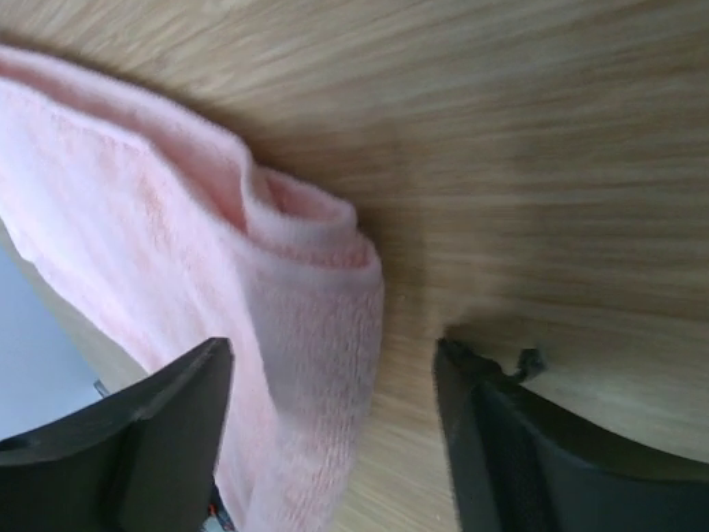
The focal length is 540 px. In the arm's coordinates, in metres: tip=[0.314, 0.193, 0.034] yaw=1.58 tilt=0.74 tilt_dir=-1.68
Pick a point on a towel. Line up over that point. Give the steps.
Towel: at (140, 208)
Going straight down, the gripper lands at: (331, 348)
Error right in the picture ≈ -0.100 m
Error up in the picture ≈ -0.005 m, ignoring height (the point only appears above the landing spot because of the viewpoint)
Picture right, in the arm's axes = (cos(yaw), sin(yaw)) = (cos(1.58), sin(1.58)) = (-0.009, 1.000)
Picture up, in the arm's axes = (-sin(yaw), cos(yaw)) = (-1.000, -0.009)
Move = error right * picture right + error up * picture up = -0.100 * (-0.009, 1.000) + (-0.005) * (-1.000, -0.009) = (0.006, -0.100) m
New position = tip + move = (0.314, 0.193) + (0.006, -0.100) = (0.320, 0.093) m
Distance to move = sqrt(0.006^2 + (-0.100)^2) = 0.100 m
Already lined up (within 0.02 m)? 0.100 >= 0.02, so no
